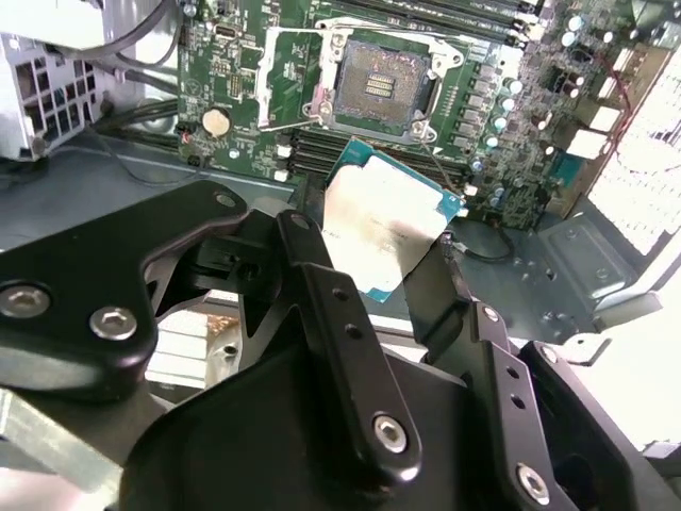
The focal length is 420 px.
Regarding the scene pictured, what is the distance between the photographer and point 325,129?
31.8 centimetres

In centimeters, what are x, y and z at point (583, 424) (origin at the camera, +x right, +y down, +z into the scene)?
(5.6, 3.9, 9.5)

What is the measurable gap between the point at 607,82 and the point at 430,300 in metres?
0.24

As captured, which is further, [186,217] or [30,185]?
[30,185]

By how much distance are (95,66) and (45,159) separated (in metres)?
0.08

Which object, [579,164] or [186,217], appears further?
[579,164]

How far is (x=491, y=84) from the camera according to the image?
0.30 metres

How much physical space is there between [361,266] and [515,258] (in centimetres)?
21.3

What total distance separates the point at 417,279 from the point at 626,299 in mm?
160

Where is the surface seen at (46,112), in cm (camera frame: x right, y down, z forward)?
(-18.3, -8.8, 26.1)

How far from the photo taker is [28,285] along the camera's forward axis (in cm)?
6.3

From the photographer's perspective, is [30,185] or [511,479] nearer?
[511,479]

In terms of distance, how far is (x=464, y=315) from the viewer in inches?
4.71

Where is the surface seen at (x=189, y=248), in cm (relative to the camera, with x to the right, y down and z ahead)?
(-3.5, -0.1, 9.8)

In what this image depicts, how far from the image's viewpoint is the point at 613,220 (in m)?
0.27

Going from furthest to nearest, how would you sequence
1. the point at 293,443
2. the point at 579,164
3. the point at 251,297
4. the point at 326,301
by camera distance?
1. the point at 579,164
2. the point at 251,297
3. the point at 326,301
4. the point at 293,443

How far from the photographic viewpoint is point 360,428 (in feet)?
0.20

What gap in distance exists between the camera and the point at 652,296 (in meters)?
0.23

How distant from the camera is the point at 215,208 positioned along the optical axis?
0.329 feet

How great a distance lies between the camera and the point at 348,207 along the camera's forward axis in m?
0.14

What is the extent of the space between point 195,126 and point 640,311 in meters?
0.32

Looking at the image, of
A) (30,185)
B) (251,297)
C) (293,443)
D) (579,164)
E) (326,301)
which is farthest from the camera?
(579,164)

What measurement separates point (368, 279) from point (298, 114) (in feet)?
0.65
